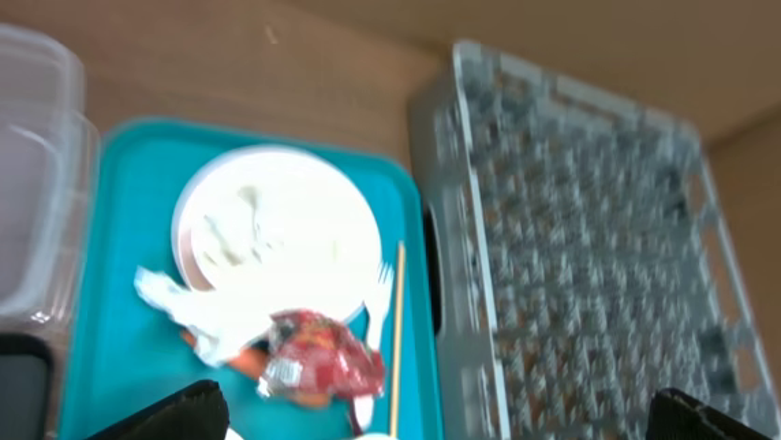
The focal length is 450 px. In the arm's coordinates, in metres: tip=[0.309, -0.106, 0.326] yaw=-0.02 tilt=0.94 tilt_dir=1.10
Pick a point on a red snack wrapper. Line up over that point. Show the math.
Red snack wrapper: pixel (322, 362)
Going straight down, the gripper lands at: (229, 409)
Error right in the image: about 0.063 m
Error up in the image: about 0.038 m
Image right, in the arm's axes = (cos(yaw), sin(yaw)) = (cos(-0.02), sin(-0.02)) = (1.000, -0.020)
Image up, in the arm's axes = (-sin(yaw), cos(yaw)) = (0.020, 1.000)
Move = error right * image right + error up * image up = 0.063 * (1.000, -0.020) + 0.038 * (0.020, 1.000) = (0.064, 0.037) m
Goal = tip + move = (0.309, -0.106) + (0.064, 0.037) = (0.373, -0.069) m
Length of the move = sqrt(0.064^2 + 0.037^2) = 0.074 m
Lined up before moving (within 0.02 m)? 0.074 >= 0.02, so no
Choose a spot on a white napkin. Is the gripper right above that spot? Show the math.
White napkin: pixel (225, 319)
Going straight down, the gripper lands at: (229, 409)
Error right in the image: about -0.019 m
Error up in the image: about 0.062 m
Image right, in the arm's axes = (cos(yaw), sin(yaw)) = (cos(-0.02), sin(-0.02)) = (1.000, -0.020)
Image up, in the arm's axes = (-sin(yaw), cos(yaw)) = (0.020, 1.000)
Move = error right * image right + error up * image up = -0.019 * (1.000, -0.020) + 0.062 * (0.020, 1.000) = (-0.018, 0.062) m
Goal = tip + move = (0.309, -0.106) + (-0.018, 0.062) = (0.291, -0.044) m
Length of the move = sqrt((-0.018)^2 + 0.062^2) = 0.065 m
Lined up (within 0.02 m)? 0.065 >= 0.02, so no
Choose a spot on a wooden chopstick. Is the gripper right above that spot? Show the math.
Wooden chopstick: pixel (402, 250)
Going straight down, the gripper lands at: (229, 409)
Error right in the image: about 0.152 m
Error up in the image: about 0.168 m
Image right, in the arm's axes = (cos(yaw), sin(yaw)) = (cos(-0.02), sin(-0.02)) = (1.000, -0.020)
Image up, in the arm's axes = (-sin(yaw), cos(yaw)) = (0.020, 1.000)
Move = error right * image right + error up * image up = 0.152 * (1.000, -0.020) + 0.168 * (0.020, 1.000) = (0.155, 0.165) m
Goal = tip + move = (0.309, -0.106) + (0.155, 0.165) = (0.464, 0.059) m
Length of the move = sqrt(0.155^2 + 0.165^2) = 0.226 m
Lined up (within 0.02 m)? 0.226 >= 0.02, so no
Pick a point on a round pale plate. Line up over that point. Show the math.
Round pale plate: pixel (329, 219)
Going straight down, the gripper lands at: (229, 409)
Error right in the image: about 0.066 m
Error up in the image: about 0.183 m
Image right, in the arm's axes = (cos(yaw), sin(yaw)) = (cos(-0.02), sin(-0.02)) = (1.000, -0.020)
Image up, in the arm's axes = (-sin(yaw), cos(yaw)) = (0.020, 1.000)
Move = error right * image right + error up * image up = 0.066 * (1.000, -0.020) + 0.183 * (0.020, 1.000) = (0.070, 0.182) m
Goal = tip + move = (0.309, -0.106) + (0.070, 0.182) = (0.379, 0.076) m
Length of the move = sqrt(0.070^2 + 0.182^2) = 0.195 m
Lined up before moving (within 0.02 m)? 0.195 >= 0.02, so no
